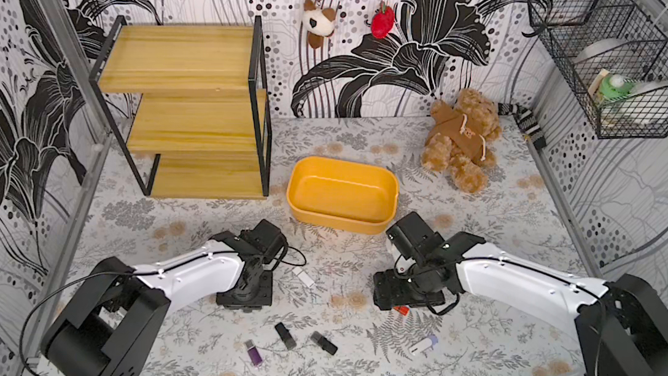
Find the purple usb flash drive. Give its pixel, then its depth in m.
(255, 354), 0.845 m
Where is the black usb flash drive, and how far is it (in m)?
(288, 339), 0.859 m
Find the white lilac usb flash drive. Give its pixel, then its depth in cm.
(431, 341), 85.2 cm
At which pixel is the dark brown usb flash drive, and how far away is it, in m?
(331, 348), 0.850 m
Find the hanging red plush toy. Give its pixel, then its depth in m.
(382, 20), 0.958 m
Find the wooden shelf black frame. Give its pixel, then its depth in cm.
(203, 90), 81.1 cm
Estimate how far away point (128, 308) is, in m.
0.47
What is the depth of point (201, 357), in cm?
84.8
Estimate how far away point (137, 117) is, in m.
1.01
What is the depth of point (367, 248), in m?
0.99
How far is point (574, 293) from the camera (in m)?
0.49
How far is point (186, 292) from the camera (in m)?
0.55
